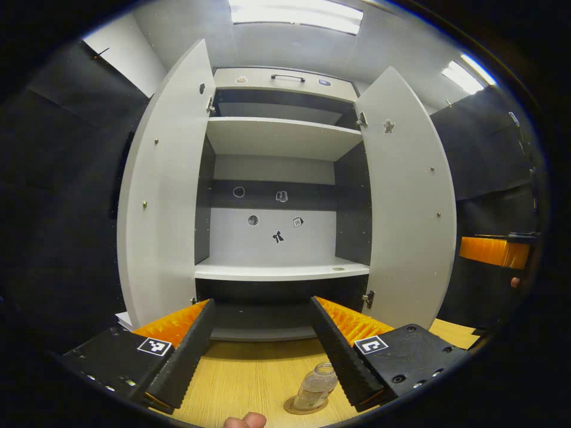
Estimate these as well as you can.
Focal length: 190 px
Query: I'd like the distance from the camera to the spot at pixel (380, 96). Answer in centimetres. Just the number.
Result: 39.2
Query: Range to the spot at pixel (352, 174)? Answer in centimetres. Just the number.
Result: 60.9
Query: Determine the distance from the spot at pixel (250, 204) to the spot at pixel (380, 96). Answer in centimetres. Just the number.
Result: 60.0
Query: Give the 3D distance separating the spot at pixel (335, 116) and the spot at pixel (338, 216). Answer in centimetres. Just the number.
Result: 45.7
